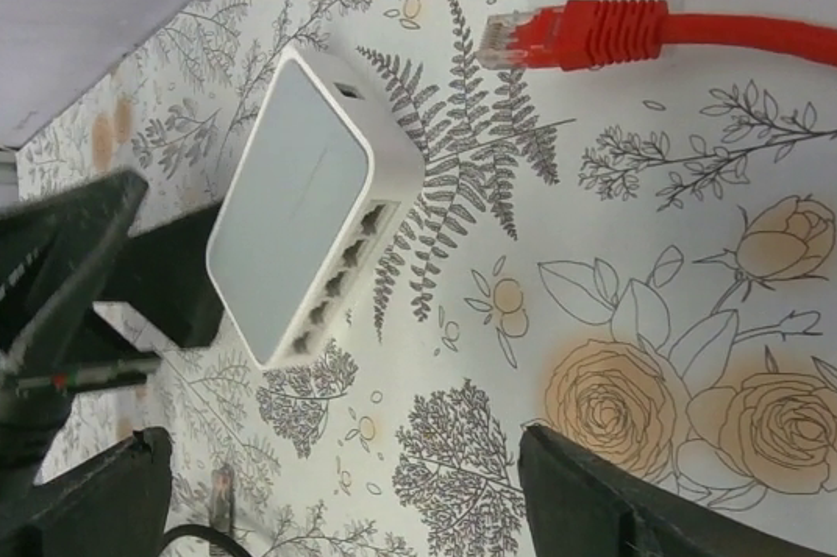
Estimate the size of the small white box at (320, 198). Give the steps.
Real size ≈ 11.1 cm
Edges: (257, 364), (365, 81)
Size in pixels = √((365 - 257)² + (364 - 81)²) = 303 px
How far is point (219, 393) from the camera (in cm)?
34.4
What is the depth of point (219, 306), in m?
0.320
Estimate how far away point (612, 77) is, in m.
0.164
